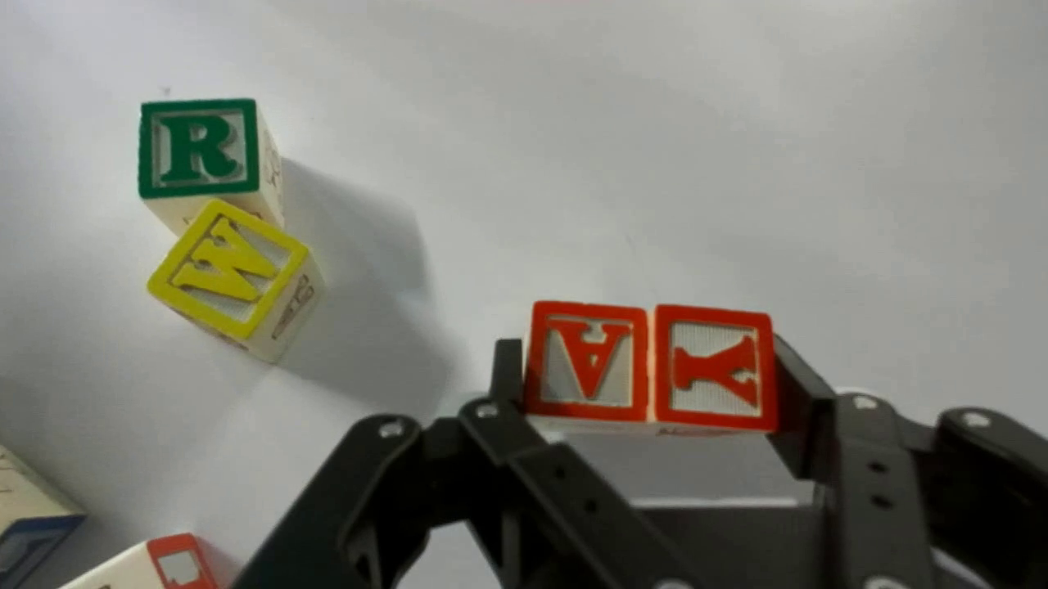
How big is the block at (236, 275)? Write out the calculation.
Real span: about 3.8 cm
Edges: (179, 239), (305, 319)
Span in pixels = sqrt((305 - 179)^2 + (319 - 239)^2) = 149 px
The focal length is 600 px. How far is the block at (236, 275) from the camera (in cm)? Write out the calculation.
Depth = focal length * real span / span in pixels = 600 * 3.8 / 149 = 15.3 cm
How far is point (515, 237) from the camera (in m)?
0.198
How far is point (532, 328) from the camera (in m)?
0.140
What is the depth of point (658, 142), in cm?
21.8
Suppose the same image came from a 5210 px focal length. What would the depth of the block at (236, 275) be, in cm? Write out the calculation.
Depth = focal length * real span / span in pixels = 5210 * 3.8 / 149 = 132.9 cm
